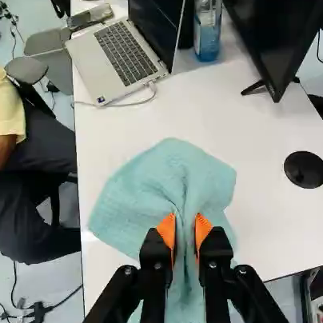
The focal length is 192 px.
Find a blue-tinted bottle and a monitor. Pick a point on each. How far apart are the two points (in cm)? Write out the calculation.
Blue-tinted bottle: at (207, 25), depth ~ 46.5 cm
Monitor: at (280, 29), depth ~ 35.9 cm
Gap across the image ~ 15.9 cm
Depth gap = 46.5 - 35.9 = 10.6 cm
Distance = sqrt(gap across the image**2 + depth gap**2) = sqrt(15.9**2 + 10.6**2) = 19.1 cm
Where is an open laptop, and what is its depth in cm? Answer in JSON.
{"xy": [115, 54], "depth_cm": 56.8}
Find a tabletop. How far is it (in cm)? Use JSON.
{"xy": [264, 238], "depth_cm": 36.5}
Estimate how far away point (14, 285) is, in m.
1.12
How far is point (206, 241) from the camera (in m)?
0.14
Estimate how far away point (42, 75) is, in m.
0.67
